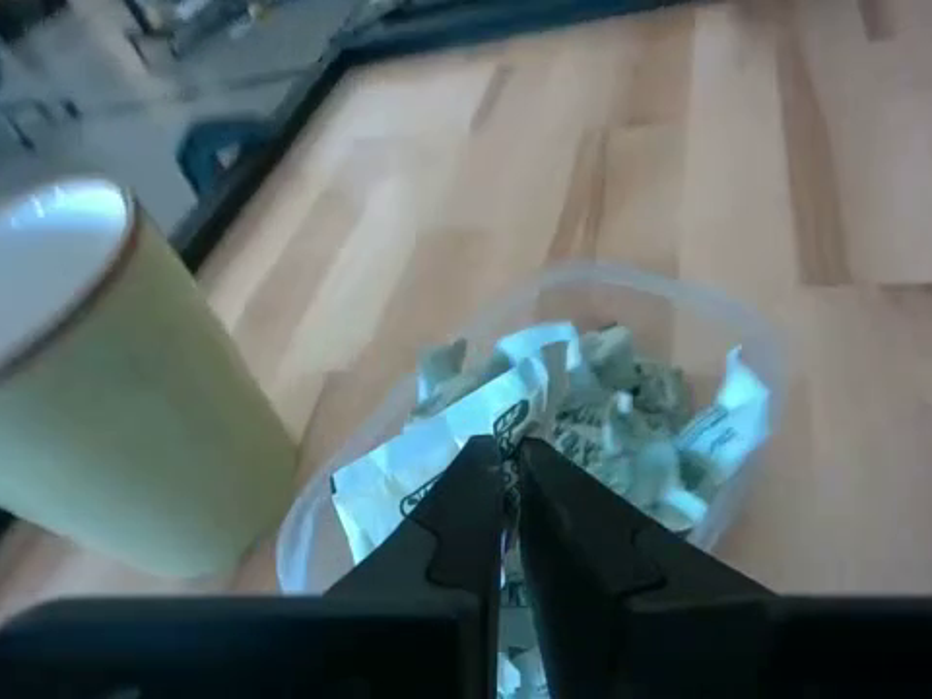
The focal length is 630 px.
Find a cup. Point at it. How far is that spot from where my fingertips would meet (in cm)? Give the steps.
Where the fingertips would meet: at (510, 465), depth ≈ 11.0 cm
Cup: at (33, 369), depth ≈ 14.9 cm
Forward = object depth − fingertip depth = 14.9 − 11.0 = 3.9 cm
Right of the fingertips ≈ -11.0 cm
Down from the fingertips ≈ -1.6 cm
Total distance = √(forward² + right² + down²) = √(3.9² + (-11.0)² + (-1.6)²) = 11.8 cm
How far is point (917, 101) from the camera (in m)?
0.28
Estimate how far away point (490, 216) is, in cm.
32.6
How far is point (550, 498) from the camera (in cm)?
8.1
